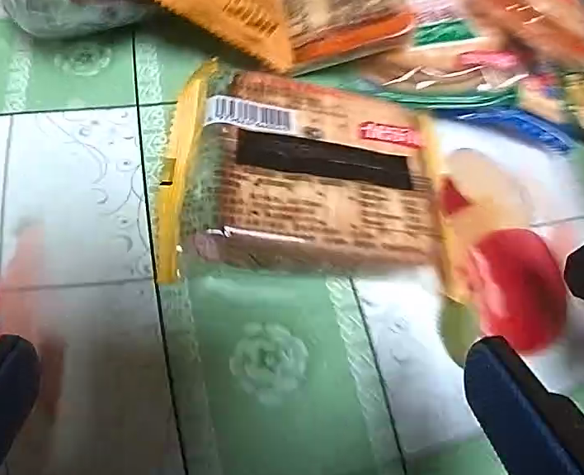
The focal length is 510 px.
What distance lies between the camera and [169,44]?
0.194 metres

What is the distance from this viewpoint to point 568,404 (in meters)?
0.082

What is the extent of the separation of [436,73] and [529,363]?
11.8 centimetres

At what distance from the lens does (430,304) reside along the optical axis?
0.167 metres

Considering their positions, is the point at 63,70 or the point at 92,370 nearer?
the point at 92,370

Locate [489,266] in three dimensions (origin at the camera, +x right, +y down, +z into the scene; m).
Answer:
(0.075, 0.012, 0.182)

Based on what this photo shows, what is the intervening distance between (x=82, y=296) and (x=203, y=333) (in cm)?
3.6

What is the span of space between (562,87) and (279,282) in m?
0.194

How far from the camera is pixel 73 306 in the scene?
135mm

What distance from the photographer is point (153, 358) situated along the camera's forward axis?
13.4 centimetres

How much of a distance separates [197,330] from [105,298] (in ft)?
0.092

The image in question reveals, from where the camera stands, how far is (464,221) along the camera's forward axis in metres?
0.189

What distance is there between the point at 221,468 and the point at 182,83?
0.137 meters

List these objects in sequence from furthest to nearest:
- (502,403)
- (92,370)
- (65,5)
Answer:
(65,5), (92,370), (502,403)

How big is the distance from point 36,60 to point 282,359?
146 mm

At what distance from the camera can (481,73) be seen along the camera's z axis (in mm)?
193

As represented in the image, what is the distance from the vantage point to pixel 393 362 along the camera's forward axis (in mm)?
153

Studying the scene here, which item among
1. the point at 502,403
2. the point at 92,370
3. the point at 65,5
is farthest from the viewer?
the point at 65,5

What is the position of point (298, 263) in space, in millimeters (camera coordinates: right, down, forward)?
(2, 8, 151)

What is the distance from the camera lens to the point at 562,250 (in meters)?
0.197

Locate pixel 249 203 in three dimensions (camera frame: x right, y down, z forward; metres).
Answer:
(-0.012, -0.010, 0.144)

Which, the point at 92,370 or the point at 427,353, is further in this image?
the point at 427,353

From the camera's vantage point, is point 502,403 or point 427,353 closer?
point 502,403
